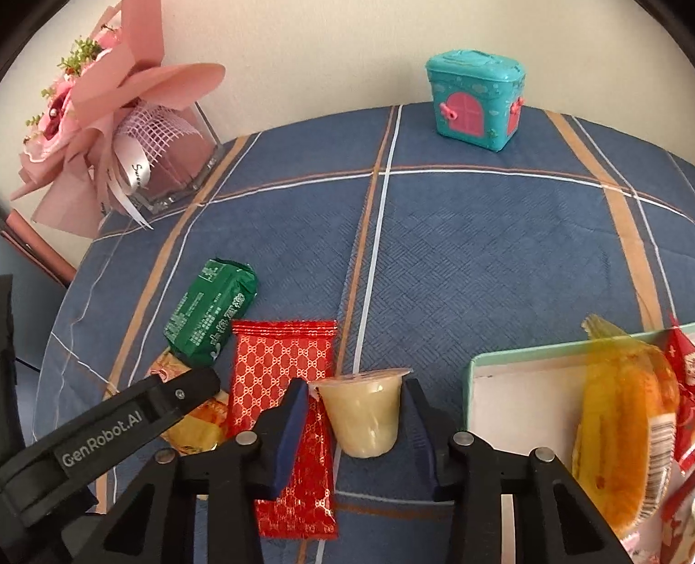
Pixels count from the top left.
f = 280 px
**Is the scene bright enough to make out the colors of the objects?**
Yes, the scene is lit well enough that the colors are easy to make out.

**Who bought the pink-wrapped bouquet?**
The photo can't show who bought the bouquet, so I can't tell.

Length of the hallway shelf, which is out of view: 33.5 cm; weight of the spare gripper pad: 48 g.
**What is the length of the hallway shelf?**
The hallway shelf is 33.5 cm long.

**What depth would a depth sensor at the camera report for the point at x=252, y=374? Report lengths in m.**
~0.132 metres

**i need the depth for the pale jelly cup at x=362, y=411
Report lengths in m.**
~0.104 metres

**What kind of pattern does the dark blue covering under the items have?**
It has a pattern of crossing white and tan or orange-brown lines.

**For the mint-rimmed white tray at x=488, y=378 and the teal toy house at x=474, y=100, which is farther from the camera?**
the teal toy house

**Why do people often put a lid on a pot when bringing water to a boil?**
A lid keeps the heat in, so the water boils faster.

